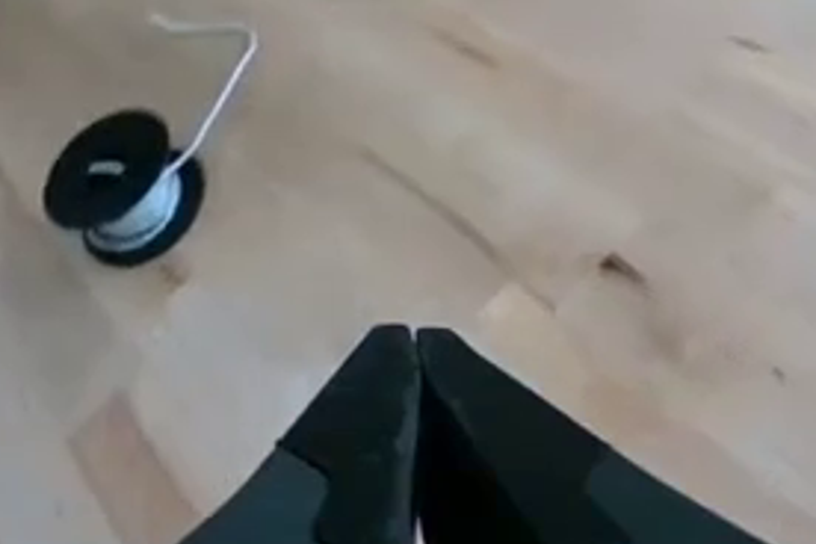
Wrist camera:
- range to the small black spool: 17.2 inches
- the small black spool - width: 2.7 inches
